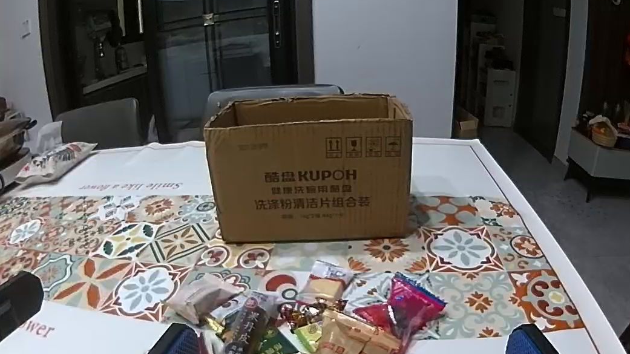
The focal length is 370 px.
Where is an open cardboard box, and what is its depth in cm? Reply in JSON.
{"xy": [310, 173], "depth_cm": 41.3}
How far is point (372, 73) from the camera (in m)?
1.492
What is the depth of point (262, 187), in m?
0.418
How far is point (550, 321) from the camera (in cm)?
32.6
